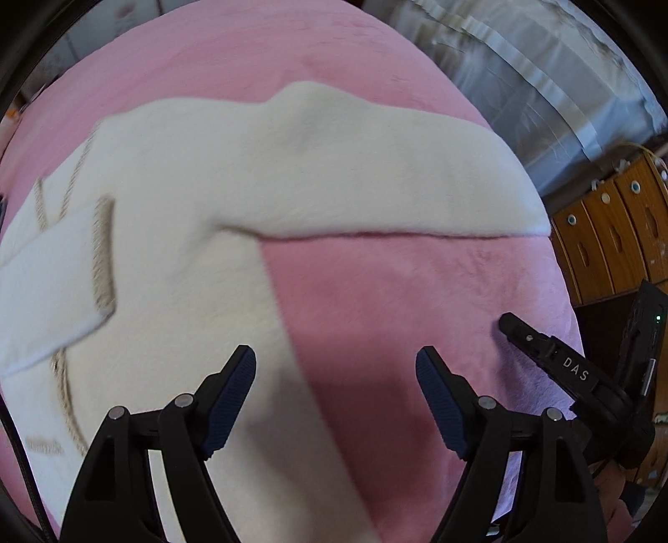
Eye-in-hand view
How much distance separates the camera from the pink bed at (417, 293) (meters)?
Answer:
0.193 meters.
Which has the lower depth value, the point at (364, 475) or the point at (427, 216)?
Answer:
The point at (364, 475).
Note to self: check how much farther the point at (238, 92) is from the camera than the point at (227, 468). Measure in meters.
Answer:
0.087 meters.
how far the pink bed at (417, 293) from the point at (165, 116)
Measure in meters.
Answer:
0.346 meters.
Depth of the point at (497, 186) from the viewer (meters)?
Answer:
0.223 meters.
Using depth, how far is the point at (427, 216) from the point at (212, 199) (meters)?
Answer:
0.186 meters.
Please tell me the depth of the point at (165, 116) as seen from the camera. Measure in meters.
Answer:
0.214 meters.
Estimate depth: the point at (212, 199). Measure in meters.
Answer:
0.195 meters.
